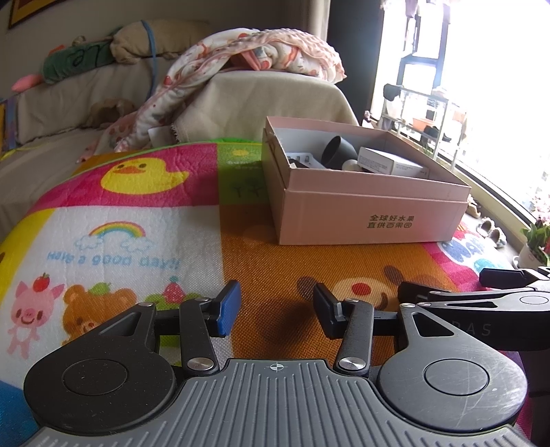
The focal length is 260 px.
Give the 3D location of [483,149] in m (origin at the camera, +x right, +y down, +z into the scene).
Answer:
(1.817, -0.680, 1.627)

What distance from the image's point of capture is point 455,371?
4.8 cm

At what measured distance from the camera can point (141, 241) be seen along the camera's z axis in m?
0.19

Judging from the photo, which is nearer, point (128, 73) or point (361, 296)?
point (361, 296)

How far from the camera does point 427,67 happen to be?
1.97 meters

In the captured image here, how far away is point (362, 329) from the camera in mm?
76

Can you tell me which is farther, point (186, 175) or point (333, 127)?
point (333, 127)

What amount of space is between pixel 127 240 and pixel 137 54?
96.7 cm

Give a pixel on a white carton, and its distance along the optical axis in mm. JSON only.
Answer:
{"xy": [388, 163], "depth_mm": 252}

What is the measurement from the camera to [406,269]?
0.20 metres

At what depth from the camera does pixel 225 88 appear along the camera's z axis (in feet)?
1.29

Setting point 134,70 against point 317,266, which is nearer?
point 317,266

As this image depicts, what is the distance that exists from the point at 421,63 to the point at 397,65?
18.88 inches

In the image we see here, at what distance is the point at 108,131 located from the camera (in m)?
0.57

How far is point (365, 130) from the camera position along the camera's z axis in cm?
34.9

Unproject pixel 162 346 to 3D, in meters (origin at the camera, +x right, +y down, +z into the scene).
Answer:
(-0.063, 0.066, 0.121)

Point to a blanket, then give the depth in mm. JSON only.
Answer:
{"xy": [241, 52], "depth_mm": 392}

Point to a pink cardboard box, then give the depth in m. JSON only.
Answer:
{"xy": [371, 213], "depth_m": 0.201}

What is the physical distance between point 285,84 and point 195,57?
21.9 centimetres

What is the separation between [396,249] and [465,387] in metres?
0.19
